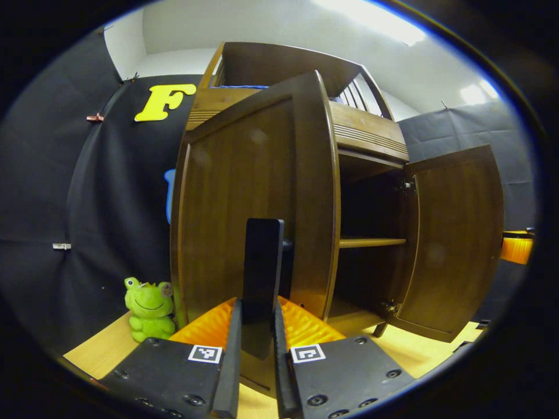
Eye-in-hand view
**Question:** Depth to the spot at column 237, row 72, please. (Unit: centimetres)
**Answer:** 61.6 centimetres

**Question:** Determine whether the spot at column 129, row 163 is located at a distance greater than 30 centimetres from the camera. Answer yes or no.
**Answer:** yes

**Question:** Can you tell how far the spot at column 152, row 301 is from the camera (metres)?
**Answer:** 0.344 metres

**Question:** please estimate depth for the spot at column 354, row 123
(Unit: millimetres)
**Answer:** 396 millimetres

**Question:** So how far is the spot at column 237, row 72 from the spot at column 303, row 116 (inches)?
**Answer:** 31.1 inches

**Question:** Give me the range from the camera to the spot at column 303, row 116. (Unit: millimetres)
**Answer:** 154 millimetres

